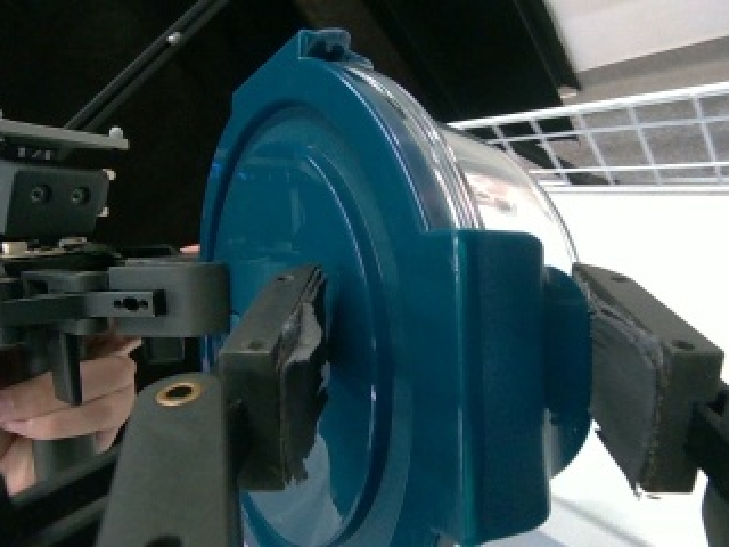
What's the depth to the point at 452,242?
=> 0.070 meters
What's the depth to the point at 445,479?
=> 0.073 meters
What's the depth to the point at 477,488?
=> 0.070 meters
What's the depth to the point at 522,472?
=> 0.073 meters
